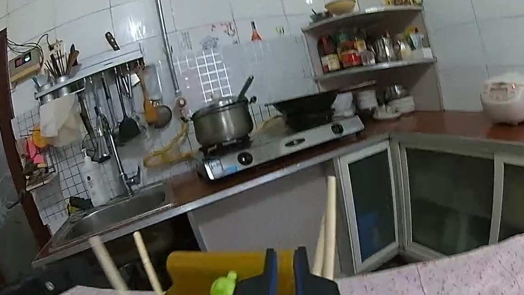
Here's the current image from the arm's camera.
Prompt: Checking: how far is the pot at (222, 121) from my camera right now?
A: 162.6 cm
B: 106.5 cm
Response: B: 106.5 cm

Prompt: I'm wondering whether the pot at (222, 121) is less wide than 10 cm.
A: No
B: Yes
Response: A: No

Prompt: From the rice cooker at (506, 94), how far is the pot at (222, 121)?
A: 258.3 cm
B: 113.6 cm
C: 171.3 cm
Response: B: 113.6 cm

